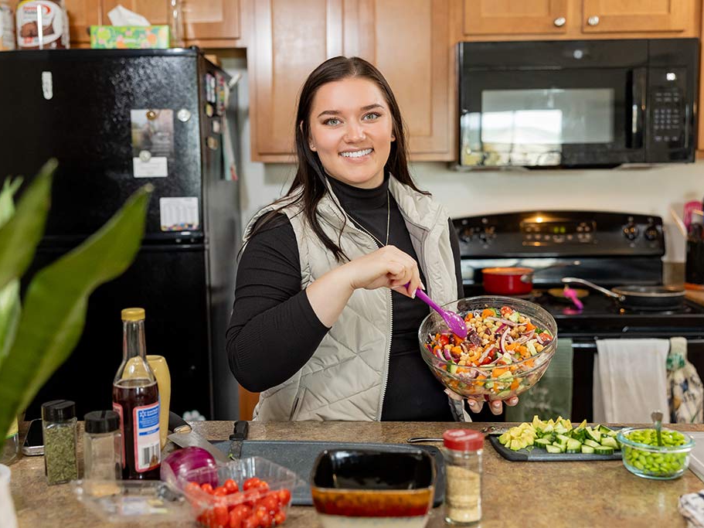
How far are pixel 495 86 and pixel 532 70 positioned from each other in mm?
146

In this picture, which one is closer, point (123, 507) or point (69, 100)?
point (123, 507)

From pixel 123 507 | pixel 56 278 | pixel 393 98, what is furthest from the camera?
pixel 393 98

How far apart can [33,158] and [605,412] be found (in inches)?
82.1

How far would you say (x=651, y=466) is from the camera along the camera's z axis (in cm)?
116

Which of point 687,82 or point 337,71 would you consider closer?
point 337,71

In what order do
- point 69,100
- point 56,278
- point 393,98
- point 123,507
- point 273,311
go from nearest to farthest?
point 56,278, point 123,507, point 273,311, point 393,98, point 69,100

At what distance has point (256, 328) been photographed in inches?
56.4

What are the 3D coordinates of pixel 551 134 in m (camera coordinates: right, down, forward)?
(0.74, -0.48, 2.81)

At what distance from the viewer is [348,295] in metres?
1.38

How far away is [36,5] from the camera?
262cm

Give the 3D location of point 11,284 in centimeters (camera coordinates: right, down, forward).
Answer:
(-33, 2, 73)

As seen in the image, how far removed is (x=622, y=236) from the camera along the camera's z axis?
3134 millimetres

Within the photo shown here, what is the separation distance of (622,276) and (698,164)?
584 millimetres

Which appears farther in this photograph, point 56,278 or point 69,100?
point 69,100

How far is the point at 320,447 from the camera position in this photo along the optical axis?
4.29 ft

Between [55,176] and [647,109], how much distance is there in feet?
6.90

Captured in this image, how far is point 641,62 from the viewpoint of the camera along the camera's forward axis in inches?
109

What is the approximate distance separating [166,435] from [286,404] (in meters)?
0.35

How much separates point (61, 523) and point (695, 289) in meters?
2.65

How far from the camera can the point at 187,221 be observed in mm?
2542

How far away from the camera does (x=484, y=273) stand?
114 inches

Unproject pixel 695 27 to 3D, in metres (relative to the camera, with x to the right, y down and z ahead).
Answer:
(1.27, -0.88, 2.84)
